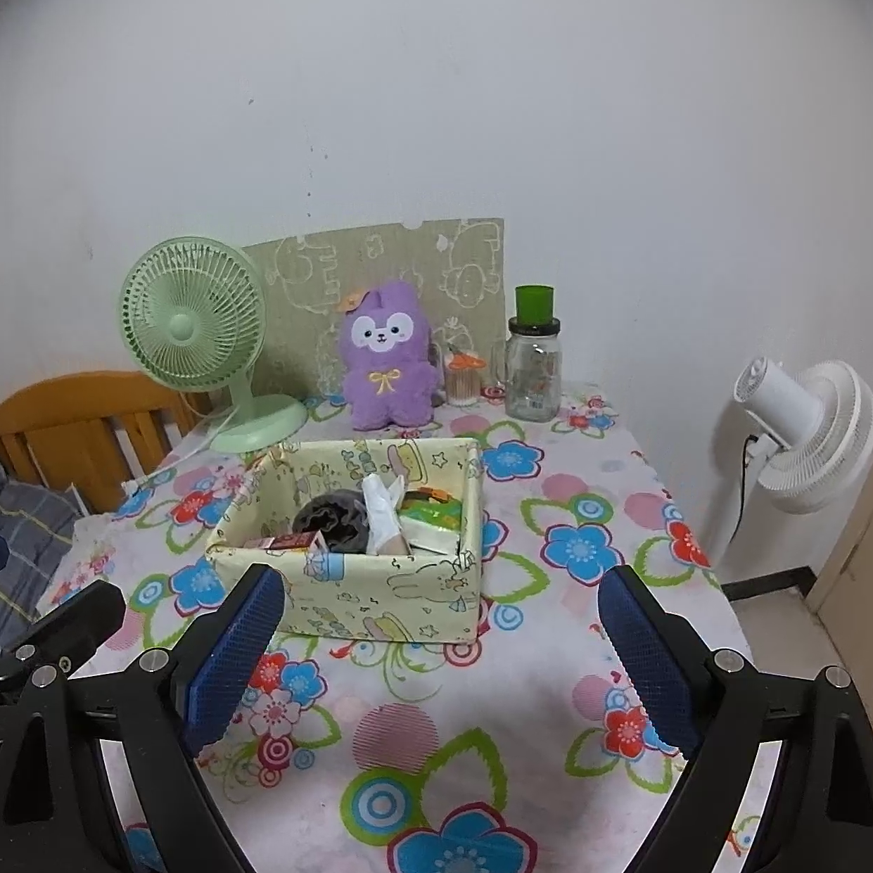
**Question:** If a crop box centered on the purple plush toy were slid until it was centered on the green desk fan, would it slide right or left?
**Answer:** left

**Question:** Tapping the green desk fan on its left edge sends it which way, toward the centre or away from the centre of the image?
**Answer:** toward the centre

